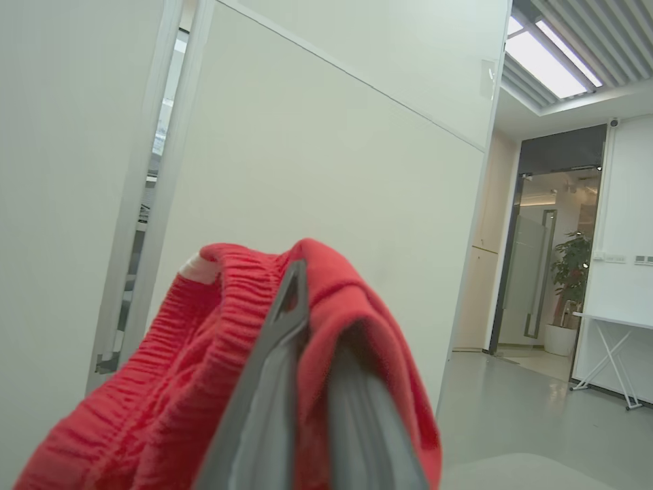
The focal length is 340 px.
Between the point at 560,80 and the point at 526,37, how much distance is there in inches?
22.36

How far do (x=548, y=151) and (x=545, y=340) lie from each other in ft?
7.011

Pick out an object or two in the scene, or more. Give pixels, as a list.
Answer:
- red ribbed garment (173,395)

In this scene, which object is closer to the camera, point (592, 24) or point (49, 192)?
point (49, 192)

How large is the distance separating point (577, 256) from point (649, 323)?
1308mm

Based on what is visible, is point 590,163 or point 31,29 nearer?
point 31,29

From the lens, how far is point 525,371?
123.08 inches

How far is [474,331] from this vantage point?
3561 mm

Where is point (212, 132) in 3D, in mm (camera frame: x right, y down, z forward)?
(-219, -217, 627)

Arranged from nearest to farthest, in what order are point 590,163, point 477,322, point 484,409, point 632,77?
point 484,409
point 632,77
point 590,163
point 477,322

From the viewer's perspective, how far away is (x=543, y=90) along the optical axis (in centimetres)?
292.0

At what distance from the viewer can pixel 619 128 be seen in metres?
2.777

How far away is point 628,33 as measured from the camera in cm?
216.9

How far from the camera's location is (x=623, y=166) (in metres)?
2.728

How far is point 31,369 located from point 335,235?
2.104 ft

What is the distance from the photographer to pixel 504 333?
3.672 m

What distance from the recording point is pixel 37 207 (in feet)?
1.655

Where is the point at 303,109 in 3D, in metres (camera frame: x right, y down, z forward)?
(-0.049, -0.296, 0.723)
